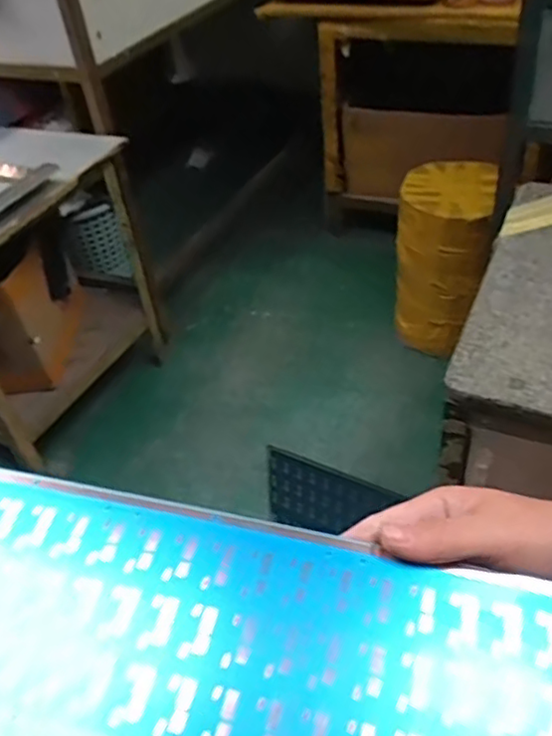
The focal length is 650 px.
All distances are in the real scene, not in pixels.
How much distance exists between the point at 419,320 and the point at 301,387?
27.2 centimetres

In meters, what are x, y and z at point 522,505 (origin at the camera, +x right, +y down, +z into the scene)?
(0.124, 0.069, 0.322)

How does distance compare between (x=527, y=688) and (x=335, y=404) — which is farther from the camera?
(x=335, y=404)

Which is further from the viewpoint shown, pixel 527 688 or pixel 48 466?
pixel 48 466

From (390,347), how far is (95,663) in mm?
1153

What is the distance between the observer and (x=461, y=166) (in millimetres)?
1210

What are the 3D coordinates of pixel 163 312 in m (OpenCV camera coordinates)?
(-0.242, -0.119, 1.392)

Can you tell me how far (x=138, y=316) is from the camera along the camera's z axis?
136.2cm

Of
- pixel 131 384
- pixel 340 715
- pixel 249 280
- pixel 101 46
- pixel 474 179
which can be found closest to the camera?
pixel 340 715

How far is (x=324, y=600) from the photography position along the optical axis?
301 millimetres

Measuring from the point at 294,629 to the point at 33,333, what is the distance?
3.043 ft

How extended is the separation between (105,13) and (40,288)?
1.587 ft

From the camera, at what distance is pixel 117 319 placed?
1.334 m

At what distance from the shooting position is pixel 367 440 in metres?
1.199

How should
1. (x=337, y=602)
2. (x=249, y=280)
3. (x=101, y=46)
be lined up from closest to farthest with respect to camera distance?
(x=337, y=602)
(x=101, y=46)
(x=249, y=280)

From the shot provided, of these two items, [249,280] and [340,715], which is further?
[249,280]

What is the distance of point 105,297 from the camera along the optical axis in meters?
1.332

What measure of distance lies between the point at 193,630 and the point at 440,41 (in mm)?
1363

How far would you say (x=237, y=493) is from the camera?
1.133m

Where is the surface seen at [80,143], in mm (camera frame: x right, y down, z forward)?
(-348, -399, 1152)

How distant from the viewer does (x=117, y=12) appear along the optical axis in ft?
3.622

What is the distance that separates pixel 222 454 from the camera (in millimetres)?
1221

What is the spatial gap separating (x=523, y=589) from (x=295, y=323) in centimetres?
115.2
